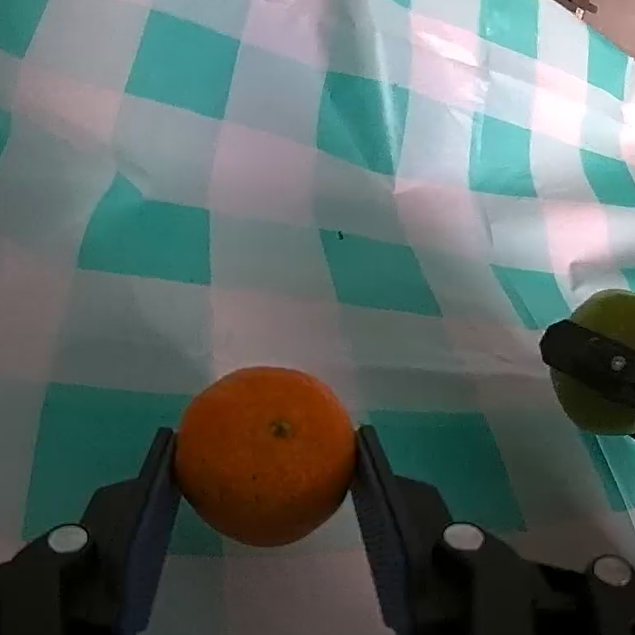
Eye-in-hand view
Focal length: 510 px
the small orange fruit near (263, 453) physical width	38 millimeters
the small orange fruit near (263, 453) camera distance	98 millimeters
